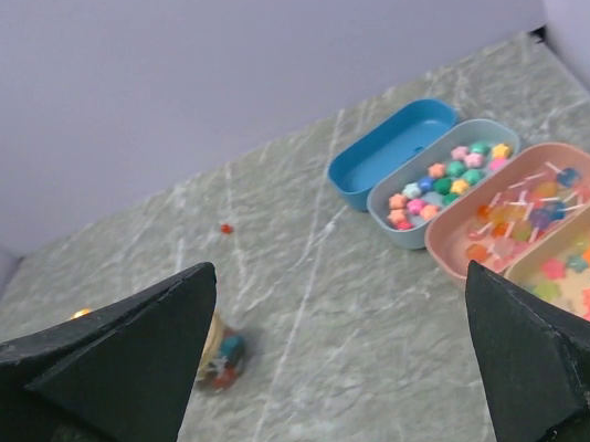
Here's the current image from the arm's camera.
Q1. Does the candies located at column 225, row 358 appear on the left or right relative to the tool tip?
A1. left

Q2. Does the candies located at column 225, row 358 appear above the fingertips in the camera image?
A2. no

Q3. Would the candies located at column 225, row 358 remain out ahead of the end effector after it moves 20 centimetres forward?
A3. no

